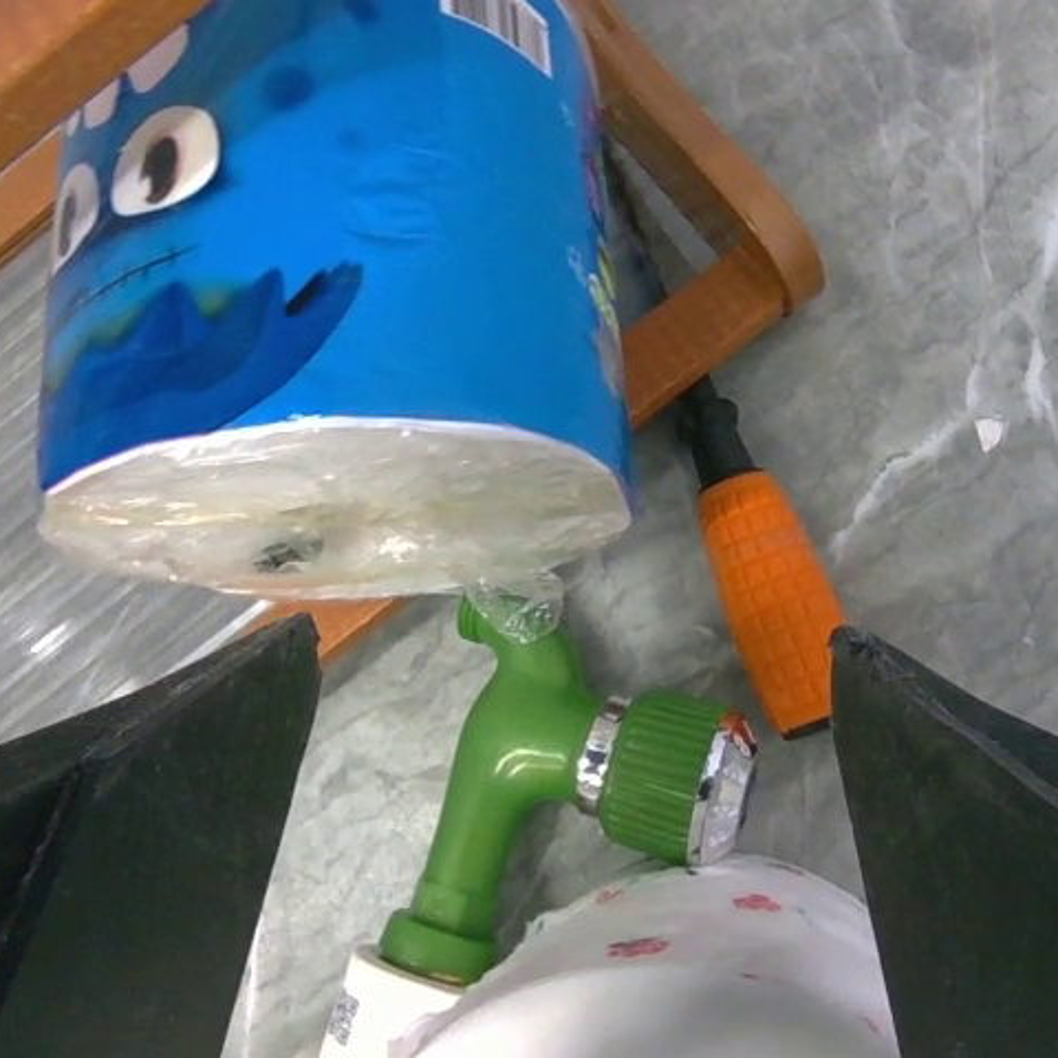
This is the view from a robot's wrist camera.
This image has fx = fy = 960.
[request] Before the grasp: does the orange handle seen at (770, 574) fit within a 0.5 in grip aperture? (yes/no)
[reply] No.
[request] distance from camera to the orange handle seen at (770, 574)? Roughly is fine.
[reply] 9 in.
